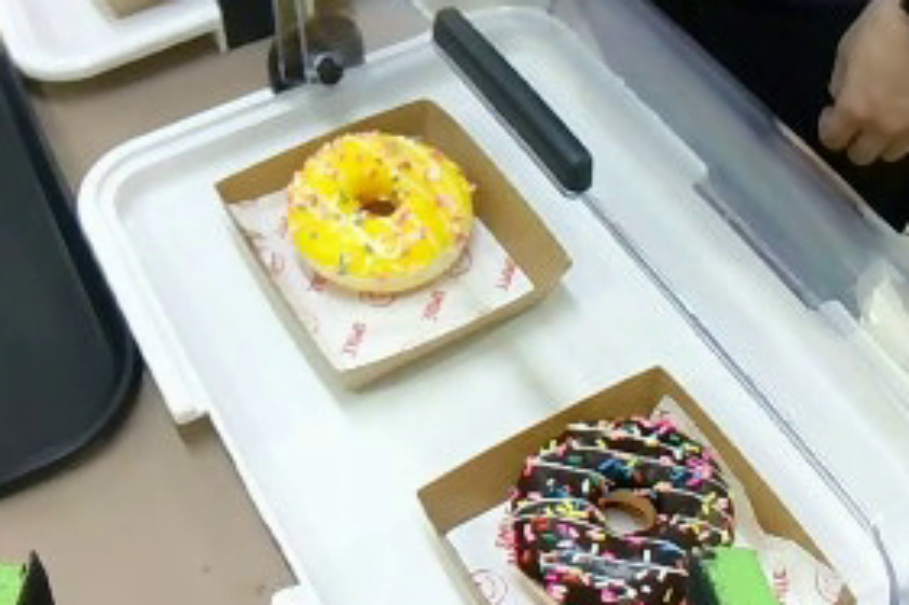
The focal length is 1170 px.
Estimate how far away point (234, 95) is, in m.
0.687
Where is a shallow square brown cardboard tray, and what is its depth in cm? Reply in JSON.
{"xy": [503, 211], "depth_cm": 59.5}
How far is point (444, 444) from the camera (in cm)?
52.5
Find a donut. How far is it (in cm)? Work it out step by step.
Position in the image: (596, 574)
Opposite edges: (509, 520), (732, 520)
Size in pixels = 732 - 509 = 223 px
True size: about 9.3 cm
Depth = focal length * true size / size in pixels = 1170 * 9.3 / 223 = 48.8 cm
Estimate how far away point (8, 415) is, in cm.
54.1
